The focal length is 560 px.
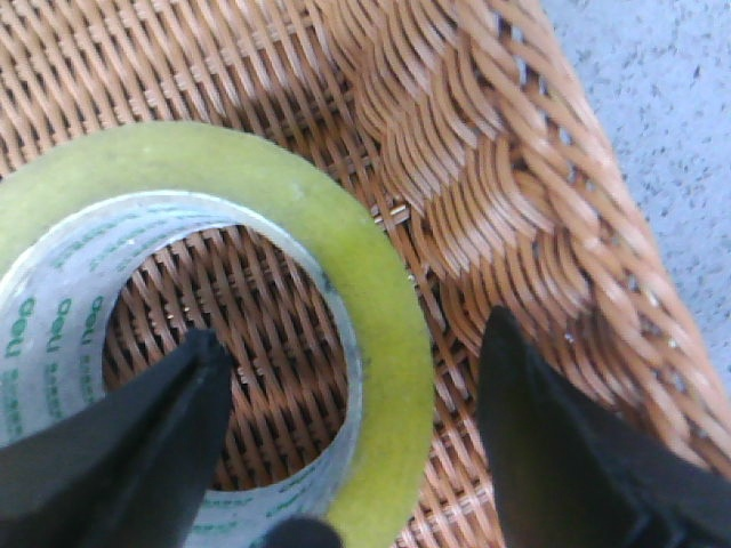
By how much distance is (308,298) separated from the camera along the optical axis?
0.170 metres

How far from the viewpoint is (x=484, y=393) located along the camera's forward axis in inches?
4.58

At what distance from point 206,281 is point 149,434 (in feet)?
0.308

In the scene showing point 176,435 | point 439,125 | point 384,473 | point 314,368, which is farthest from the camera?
point 314,368

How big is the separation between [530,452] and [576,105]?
6.5 centimetres

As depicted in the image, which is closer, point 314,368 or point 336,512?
point 336,512

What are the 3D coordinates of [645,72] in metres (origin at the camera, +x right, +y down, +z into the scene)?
(0.085, -0.054, 0.173)

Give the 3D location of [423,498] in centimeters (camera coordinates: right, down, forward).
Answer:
(1.7, 7.3, 16.4)

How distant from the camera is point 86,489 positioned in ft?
0.218

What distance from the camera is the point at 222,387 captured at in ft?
0.351

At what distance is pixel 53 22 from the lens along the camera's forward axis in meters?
0.179

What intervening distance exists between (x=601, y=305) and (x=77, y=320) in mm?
135

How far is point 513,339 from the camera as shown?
10.8cm

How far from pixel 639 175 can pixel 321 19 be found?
10.7cm

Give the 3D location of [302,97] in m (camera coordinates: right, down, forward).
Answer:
(-0.019, -0.046, 0.170)

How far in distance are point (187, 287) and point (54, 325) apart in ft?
0.123

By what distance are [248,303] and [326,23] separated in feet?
0.284

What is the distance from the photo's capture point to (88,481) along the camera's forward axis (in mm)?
67

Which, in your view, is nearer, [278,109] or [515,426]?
[515,426]

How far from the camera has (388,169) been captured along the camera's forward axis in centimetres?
16.1

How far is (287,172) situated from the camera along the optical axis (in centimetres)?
11.7

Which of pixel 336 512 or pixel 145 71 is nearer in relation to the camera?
pixel 336 512

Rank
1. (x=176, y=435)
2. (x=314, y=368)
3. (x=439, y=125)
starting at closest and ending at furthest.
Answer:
(x=176, y=435), (x=439, y=125), (x=314, y=368)
